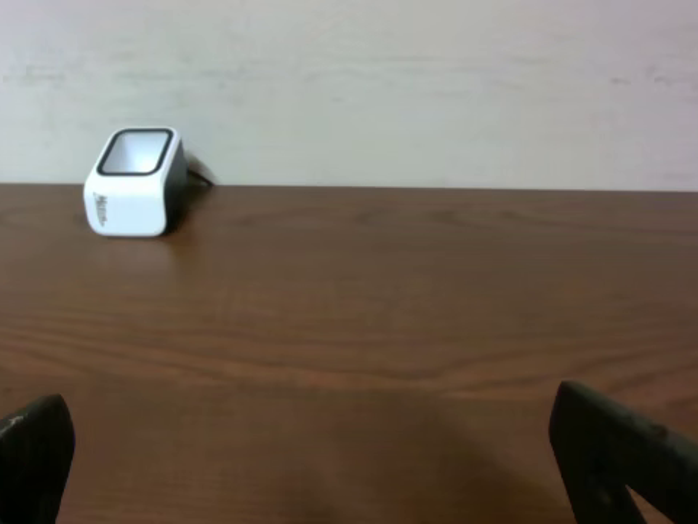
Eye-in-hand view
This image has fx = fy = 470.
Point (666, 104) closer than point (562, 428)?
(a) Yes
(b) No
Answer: (b) No
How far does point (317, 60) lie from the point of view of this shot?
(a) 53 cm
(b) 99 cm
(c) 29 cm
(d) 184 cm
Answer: (a) 53 cm
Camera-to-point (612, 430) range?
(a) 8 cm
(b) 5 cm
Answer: (a) 8 cm
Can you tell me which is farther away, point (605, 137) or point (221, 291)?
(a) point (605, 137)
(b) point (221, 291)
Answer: (a) point (605, 137)
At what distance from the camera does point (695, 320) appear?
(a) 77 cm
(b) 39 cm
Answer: (b) 39 cm
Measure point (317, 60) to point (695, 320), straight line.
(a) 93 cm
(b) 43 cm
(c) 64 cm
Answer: (b) 43 cm
